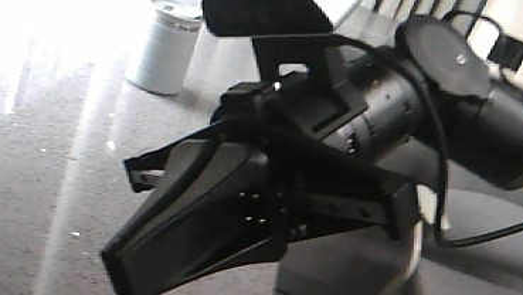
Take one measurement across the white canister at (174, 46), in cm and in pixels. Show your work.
Physical size: about 7.8 cm
Edges: (141, 36), (193, 52)
Apparent size = sqrt((193 - 141)^2 + (52 - 36)^2) = 54 px
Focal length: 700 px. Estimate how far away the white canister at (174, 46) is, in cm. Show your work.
Depth = focal length * physical size / apparent size = 700 * 7.8 / 54 = 101.1 cm
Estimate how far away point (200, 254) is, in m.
0.334
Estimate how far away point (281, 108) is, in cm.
36.3
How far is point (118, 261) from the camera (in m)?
0.313
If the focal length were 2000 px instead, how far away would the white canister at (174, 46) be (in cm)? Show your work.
Depth = focal length * physical size / apparent size = 2000 * 7.8 / 54 = 288.9 cm
